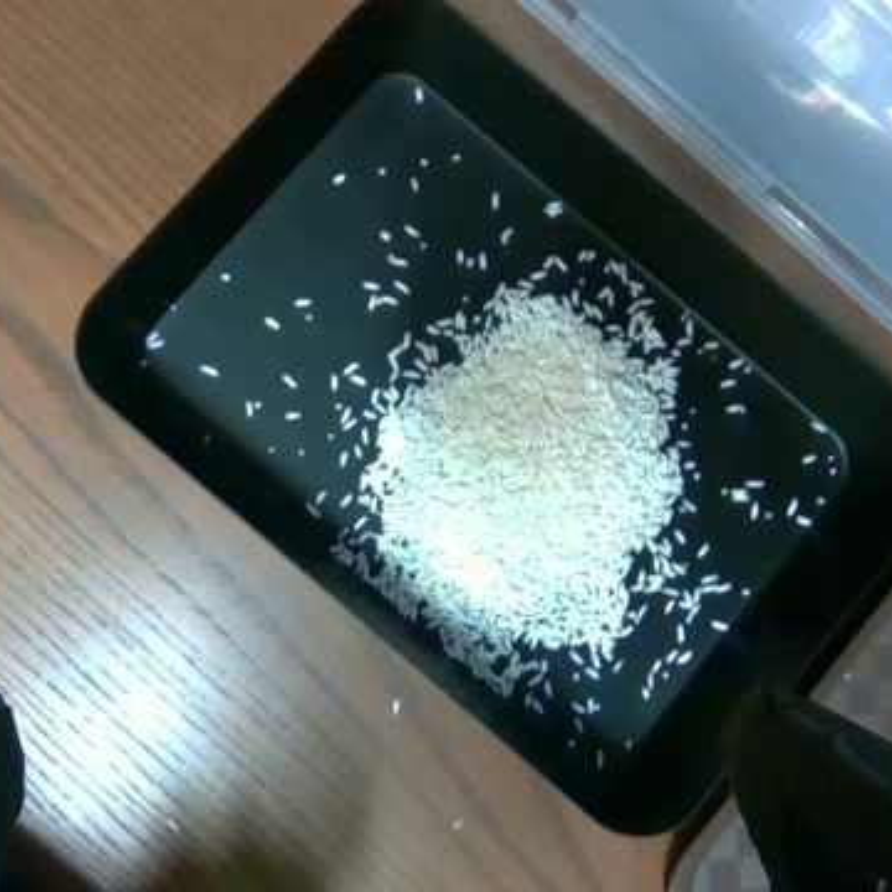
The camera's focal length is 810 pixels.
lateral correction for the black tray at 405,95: Right.
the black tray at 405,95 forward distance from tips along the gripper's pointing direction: 280 mm.
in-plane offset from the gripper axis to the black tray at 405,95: Right 14 mm, up 58 mm.
